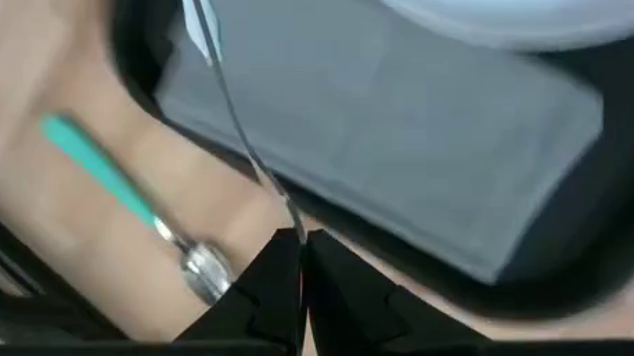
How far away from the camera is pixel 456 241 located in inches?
11.10

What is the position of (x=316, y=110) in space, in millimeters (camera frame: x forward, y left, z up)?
(277, 1, 41)

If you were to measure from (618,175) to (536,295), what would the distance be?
8.2 cm

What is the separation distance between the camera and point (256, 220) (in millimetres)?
310

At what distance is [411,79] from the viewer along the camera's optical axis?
268 mm

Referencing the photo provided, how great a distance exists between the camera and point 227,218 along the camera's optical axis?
0.312m

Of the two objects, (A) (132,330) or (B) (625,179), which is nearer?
(B) (625,179)

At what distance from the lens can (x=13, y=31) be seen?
0.305m

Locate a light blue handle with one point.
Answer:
[194,10]

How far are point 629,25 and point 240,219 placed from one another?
0.792 ft

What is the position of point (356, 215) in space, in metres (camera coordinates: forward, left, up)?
(0.287, -0.024, -0.023)

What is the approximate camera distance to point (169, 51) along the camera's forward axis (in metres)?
0.287

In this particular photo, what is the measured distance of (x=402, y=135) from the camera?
0.902 feet

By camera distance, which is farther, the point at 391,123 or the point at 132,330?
the point at 132,330

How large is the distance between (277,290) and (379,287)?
0.056ft

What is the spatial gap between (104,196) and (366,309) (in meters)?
0.303

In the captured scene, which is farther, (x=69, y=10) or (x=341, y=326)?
(x=69, y=10)

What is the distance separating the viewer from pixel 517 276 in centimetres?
28.9
